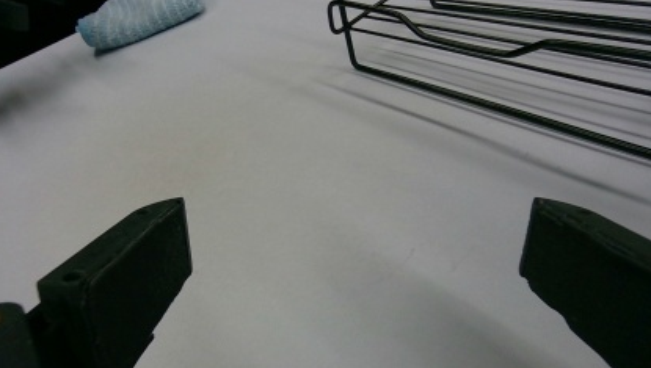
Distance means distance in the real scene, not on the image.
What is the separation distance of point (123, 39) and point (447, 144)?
419 mm

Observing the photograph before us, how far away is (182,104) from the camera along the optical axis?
0.29 m

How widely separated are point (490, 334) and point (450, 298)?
18mm

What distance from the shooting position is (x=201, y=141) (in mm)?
246

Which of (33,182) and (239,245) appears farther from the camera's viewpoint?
(33,182)

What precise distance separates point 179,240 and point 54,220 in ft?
0.67

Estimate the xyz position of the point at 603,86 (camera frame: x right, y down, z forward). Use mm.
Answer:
(157, -55, 192)

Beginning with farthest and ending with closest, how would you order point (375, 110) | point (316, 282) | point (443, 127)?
point (375, 110) > point (443, 127) > point (316, 282)

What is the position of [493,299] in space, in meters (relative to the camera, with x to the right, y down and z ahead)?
(0.065, 0.045, 0.132)

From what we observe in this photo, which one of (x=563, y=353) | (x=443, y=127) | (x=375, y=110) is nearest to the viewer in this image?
(x=563, y=353)

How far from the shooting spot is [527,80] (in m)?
0.21

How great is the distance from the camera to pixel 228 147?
23.4 cm

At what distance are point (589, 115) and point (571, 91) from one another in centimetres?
2.2

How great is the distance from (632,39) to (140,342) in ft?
0.95

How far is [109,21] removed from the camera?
415 millimetres

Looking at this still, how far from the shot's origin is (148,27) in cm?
41.6

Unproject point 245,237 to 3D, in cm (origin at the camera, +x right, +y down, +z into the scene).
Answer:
(-4.2, 2.8, 17.9)

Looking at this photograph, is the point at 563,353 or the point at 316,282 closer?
the point at 563,353

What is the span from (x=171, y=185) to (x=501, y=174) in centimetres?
19.5

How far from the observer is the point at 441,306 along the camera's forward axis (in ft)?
0.44

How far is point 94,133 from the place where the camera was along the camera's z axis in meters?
0.29

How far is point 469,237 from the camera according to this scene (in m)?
0.15
